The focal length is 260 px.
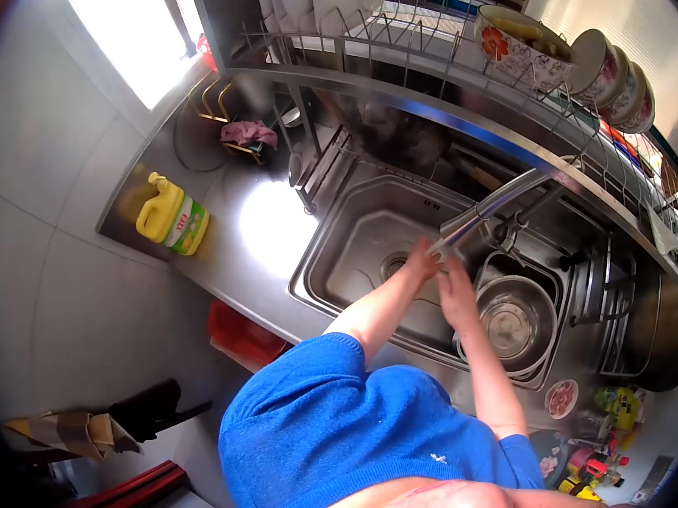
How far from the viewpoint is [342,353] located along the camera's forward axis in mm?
301

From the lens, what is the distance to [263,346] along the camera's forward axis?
2.625 feet

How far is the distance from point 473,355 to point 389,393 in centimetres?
22.4

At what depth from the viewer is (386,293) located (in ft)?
1.519

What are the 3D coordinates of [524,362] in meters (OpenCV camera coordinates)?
(0.491, 0.303, 0.525)

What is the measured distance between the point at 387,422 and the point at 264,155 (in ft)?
2.349

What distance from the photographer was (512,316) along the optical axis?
2.077ft

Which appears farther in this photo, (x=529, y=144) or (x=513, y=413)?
(x=513, y=413)

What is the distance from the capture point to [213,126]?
57.7 cm

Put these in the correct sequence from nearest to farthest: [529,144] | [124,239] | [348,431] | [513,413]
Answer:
1. [529,144]
2. [348,431]
3. [513,413]
4. [124,239]

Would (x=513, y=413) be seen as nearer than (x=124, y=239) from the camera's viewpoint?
Yes

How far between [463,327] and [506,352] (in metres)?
0.378

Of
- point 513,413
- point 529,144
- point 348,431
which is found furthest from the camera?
point 513,413

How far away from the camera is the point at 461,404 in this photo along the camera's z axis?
60.5 cm

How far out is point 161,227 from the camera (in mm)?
499

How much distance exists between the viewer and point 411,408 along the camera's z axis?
234mm

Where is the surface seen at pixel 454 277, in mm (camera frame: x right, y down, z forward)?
(217, 46, 458)

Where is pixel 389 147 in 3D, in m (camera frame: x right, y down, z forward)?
(0.097, -0.205, 0.465)

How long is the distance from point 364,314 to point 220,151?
0.585m

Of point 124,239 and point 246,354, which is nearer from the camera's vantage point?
point 124,239

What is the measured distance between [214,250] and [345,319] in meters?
0.463

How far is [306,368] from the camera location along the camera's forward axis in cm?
25.0

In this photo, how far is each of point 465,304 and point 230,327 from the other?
72.5cm
